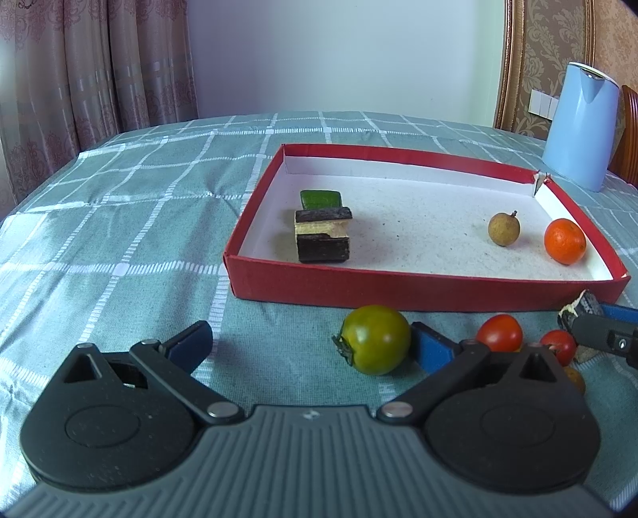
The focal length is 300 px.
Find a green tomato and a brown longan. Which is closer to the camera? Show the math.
Green tomato: at (375, 340), depth ≈ 12.0 cm
Brown longan: at (503, 229), depth ≈ 20.6 cm
Depths: 12.0 < 20.6
Answer: green tomato
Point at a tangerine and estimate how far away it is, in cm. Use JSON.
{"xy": [565, 241], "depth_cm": 18.3}
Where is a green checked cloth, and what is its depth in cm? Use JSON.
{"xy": [140, 223], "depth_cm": 24.2}
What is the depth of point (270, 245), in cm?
21.2
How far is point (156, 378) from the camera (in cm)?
7.0
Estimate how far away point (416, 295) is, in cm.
15.5
